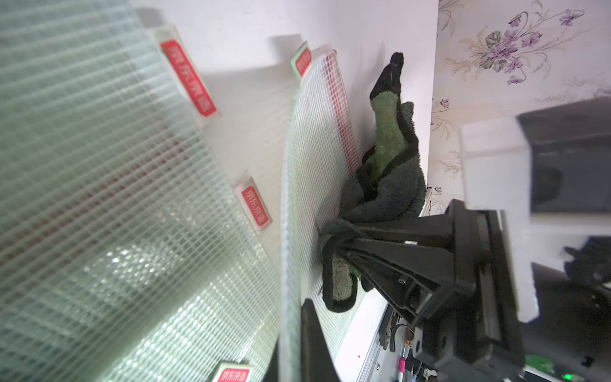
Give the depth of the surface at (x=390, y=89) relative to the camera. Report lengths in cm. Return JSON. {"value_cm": 17.7}
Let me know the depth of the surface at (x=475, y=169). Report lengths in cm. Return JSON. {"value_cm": 8.6}
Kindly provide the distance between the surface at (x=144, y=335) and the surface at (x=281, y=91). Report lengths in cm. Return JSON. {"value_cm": 11.7}
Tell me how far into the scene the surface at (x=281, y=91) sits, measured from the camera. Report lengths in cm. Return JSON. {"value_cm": 11.2}
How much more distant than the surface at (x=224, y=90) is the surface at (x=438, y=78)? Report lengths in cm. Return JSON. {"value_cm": 41.6}
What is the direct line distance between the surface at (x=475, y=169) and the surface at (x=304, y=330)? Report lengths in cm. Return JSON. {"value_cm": 8.8}
